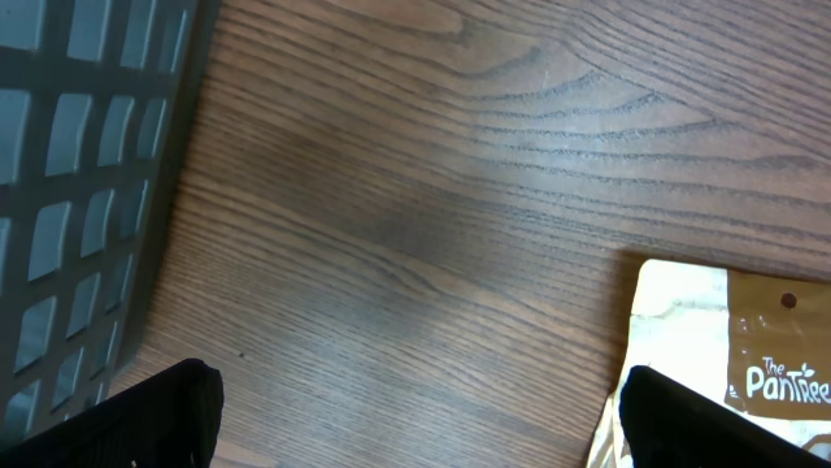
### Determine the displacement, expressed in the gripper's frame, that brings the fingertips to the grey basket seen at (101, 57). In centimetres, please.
9.9 centimeters left / 6.4 centimeters up / 7.2 centimeters forward

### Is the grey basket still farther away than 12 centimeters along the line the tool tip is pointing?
no

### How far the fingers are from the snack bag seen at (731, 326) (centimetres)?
20.6 centimeters

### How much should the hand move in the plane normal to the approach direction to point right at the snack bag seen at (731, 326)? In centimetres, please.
16.5 centimeters right / 6.7 centimeters down

